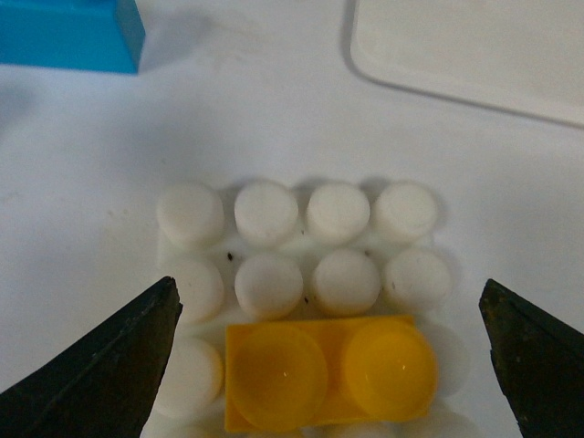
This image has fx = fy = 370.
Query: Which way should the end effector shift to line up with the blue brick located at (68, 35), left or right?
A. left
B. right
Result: A
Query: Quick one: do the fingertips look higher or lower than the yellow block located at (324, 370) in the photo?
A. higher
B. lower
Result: A
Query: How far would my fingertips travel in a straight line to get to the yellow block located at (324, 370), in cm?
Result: 2.1 cm
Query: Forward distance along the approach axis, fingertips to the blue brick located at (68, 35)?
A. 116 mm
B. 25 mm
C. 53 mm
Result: A
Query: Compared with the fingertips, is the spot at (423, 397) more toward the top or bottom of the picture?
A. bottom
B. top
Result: A
